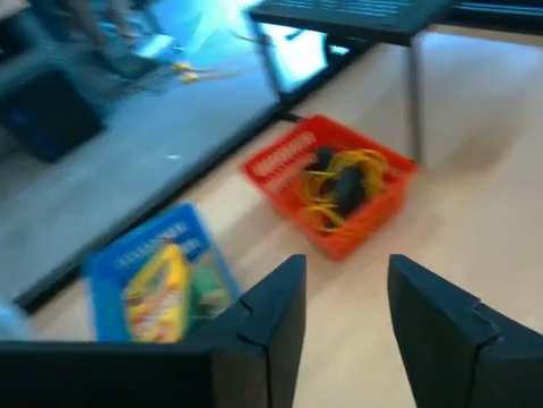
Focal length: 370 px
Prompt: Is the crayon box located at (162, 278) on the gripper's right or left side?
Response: My answer: left.

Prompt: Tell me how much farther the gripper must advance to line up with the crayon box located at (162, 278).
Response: Estimated 199mm.

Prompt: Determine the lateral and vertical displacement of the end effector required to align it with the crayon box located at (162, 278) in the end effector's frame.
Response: Move 150mm left and 121mm down.

